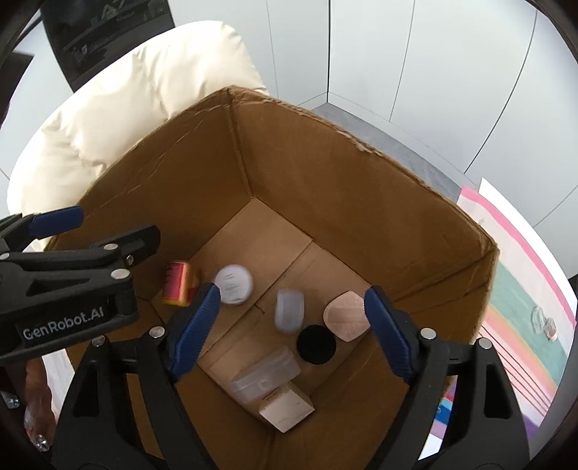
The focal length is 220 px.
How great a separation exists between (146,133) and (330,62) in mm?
1118

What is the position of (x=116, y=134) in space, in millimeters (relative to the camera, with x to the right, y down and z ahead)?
(-275, -149, 248)

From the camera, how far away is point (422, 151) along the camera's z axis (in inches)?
37.15

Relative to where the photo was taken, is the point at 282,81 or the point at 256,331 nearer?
the point at 256,331

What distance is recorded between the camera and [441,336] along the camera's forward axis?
0.380 feet

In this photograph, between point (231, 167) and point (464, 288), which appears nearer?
point (464, 288)

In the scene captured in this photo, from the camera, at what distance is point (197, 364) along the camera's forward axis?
25.9cm

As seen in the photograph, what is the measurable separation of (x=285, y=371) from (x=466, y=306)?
0.18 meters

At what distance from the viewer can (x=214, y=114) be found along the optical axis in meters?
0.21

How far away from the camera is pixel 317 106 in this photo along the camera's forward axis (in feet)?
3.92

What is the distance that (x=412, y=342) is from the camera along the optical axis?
0.07 m

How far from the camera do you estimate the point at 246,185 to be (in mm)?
349

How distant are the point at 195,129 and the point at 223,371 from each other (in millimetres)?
313

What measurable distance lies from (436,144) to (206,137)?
3.448 feet

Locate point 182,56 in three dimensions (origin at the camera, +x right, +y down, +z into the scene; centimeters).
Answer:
(-17.4, -27.7, 24.6)

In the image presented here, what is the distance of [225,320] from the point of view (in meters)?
0.29

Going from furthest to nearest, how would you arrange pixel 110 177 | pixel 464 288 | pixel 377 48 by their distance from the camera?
pixel 377 48 → pixel 110 177 → pixel 464 288
